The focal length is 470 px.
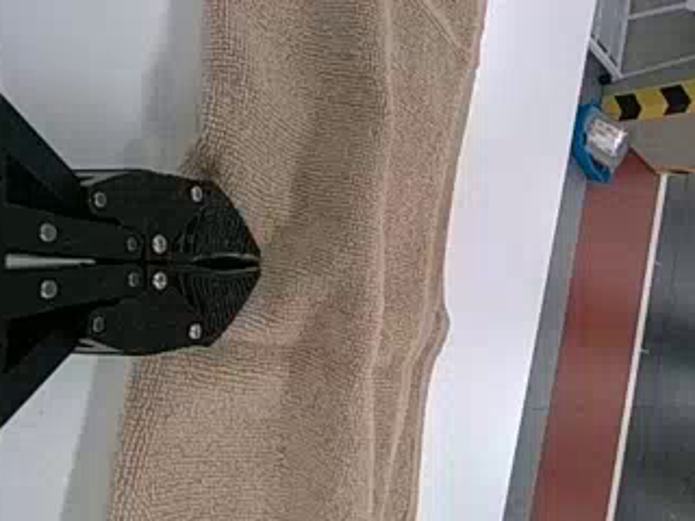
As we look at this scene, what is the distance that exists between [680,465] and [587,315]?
68.27 inches

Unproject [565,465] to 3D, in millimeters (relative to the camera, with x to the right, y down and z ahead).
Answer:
(921, 869, 1896)

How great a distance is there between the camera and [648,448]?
2.426 m

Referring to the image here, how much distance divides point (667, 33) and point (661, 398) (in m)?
1.916

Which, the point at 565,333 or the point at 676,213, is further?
the point at 676,213

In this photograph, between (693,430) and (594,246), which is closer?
(594,246)

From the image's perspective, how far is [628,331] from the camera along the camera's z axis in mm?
2184

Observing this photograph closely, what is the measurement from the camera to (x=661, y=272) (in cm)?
238.8

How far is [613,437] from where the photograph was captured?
2.160 meters

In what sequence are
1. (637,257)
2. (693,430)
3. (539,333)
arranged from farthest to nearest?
(693,430) > (637,257) > (539,333)

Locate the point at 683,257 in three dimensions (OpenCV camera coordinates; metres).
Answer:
(1.978, -0.019, 2.567)

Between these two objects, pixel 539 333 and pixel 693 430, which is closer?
pixel 539 333

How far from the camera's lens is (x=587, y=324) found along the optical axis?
1.931 m

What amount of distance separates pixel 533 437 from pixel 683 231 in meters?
1.717

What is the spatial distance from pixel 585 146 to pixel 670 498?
7.661 ft

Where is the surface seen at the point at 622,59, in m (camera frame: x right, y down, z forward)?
(1.182, -0.869, 1.899)

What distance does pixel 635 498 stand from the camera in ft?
7.725

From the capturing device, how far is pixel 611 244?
2.029m

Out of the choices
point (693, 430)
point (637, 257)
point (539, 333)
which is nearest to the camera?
point (539, 333)

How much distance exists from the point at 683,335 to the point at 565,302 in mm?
1446

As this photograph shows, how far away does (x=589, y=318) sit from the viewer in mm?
1946

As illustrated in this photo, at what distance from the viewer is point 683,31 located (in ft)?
5.820

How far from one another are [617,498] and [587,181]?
1607mm
